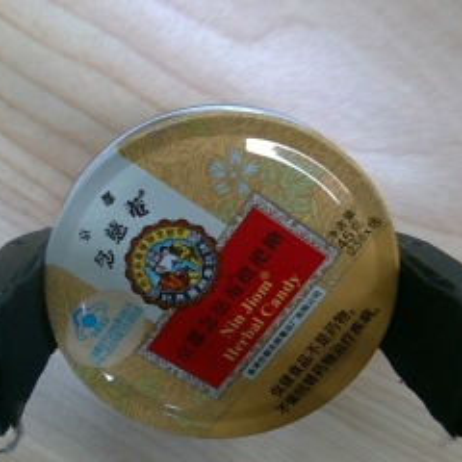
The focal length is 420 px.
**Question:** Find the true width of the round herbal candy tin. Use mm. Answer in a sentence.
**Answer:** In reality, the round herbal candy tin is 59 mm wide.

